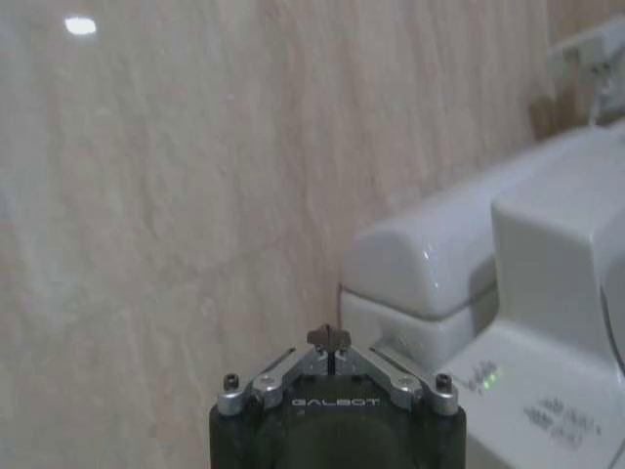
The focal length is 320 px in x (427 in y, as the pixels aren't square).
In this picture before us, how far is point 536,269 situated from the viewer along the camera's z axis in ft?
0.711

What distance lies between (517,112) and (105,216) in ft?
2.378

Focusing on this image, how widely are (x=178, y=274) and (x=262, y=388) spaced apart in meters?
0.225

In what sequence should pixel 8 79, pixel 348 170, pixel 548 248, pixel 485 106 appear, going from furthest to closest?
pixel 485 106 → pixel 348 170 → pixel 8 79 → pixel 548 248

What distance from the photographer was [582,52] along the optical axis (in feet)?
1.835

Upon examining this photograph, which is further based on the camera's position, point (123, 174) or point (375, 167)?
point (375, 167)

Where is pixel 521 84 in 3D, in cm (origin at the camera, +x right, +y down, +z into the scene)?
(43.0, -24.7, 65.0)

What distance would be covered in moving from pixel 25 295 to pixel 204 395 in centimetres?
16.8

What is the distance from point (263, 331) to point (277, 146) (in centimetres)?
16.5

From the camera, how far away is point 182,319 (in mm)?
320

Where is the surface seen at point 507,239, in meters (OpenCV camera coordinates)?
(0.141, -0.001, 0.231)

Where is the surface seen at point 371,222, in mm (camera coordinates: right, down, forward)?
(77, -20, 446)

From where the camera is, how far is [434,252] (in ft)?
0.909

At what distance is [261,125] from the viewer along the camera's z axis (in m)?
0.369

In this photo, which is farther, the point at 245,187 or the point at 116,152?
the point at 245,187

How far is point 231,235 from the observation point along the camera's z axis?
0.348 meters

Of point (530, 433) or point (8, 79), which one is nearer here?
point (530, 433)

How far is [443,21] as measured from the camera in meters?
0.533

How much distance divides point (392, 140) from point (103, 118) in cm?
36.1

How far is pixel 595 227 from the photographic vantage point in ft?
0.606

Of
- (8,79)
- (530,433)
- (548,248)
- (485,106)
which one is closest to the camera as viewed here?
(530,433)

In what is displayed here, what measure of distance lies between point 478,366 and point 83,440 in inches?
13.18

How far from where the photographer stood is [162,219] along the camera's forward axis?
315mm
